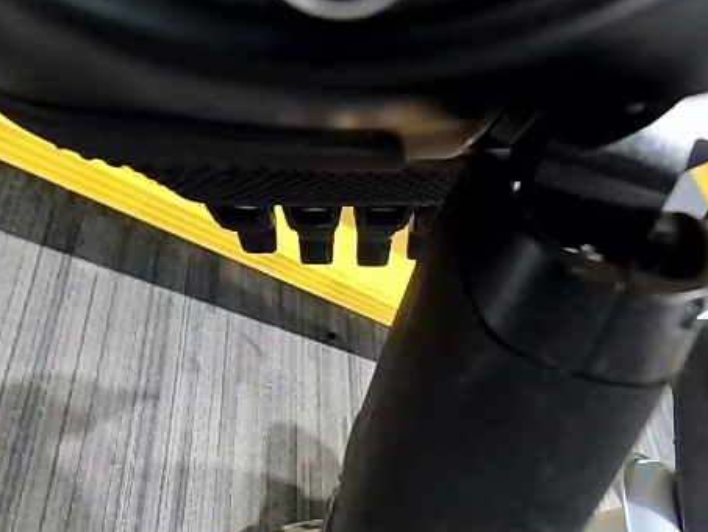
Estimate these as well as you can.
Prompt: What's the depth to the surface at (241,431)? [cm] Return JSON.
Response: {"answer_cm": 58.5}

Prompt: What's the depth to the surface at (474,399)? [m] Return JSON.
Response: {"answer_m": 0.067}

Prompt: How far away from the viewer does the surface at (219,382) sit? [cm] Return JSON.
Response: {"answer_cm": 59.6}

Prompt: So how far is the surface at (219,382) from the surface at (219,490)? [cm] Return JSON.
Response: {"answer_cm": 12.6}

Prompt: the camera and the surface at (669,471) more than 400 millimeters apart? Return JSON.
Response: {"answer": false}

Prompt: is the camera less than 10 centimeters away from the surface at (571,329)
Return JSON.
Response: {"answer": true}

